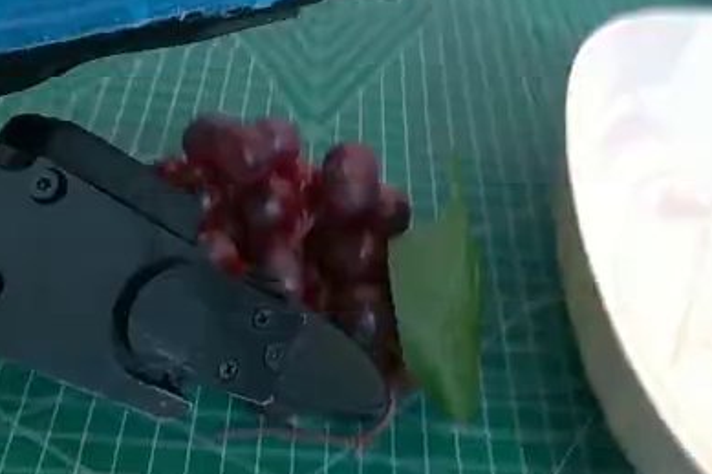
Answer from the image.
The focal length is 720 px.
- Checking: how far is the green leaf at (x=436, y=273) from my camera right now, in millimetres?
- 194 mm
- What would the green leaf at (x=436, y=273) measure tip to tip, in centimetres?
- 5.1 cm
